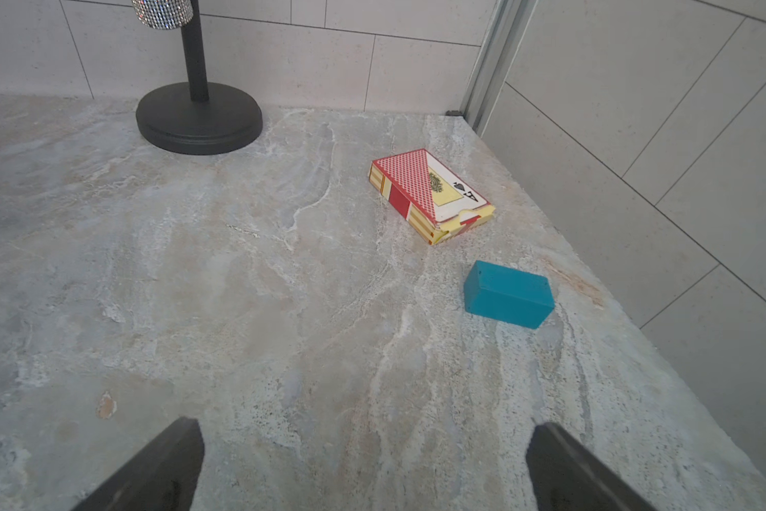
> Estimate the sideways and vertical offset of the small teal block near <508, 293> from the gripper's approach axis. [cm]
right: 9.3 centimetres, then down: 5.3 centimetres
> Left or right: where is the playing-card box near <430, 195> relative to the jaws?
right
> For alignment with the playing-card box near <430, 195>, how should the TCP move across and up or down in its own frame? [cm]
right: 5.3 centimetres, then down: 2.5 centimetres
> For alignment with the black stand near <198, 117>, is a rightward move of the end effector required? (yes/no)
no
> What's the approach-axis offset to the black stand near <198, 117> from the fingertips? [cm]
about 28.6 centimetres
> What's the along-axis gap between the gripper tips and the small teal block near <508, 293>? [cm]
about 12.9 centimetres
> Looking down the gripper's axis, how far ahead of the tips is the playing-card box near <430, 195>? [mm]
about 227 millimetres
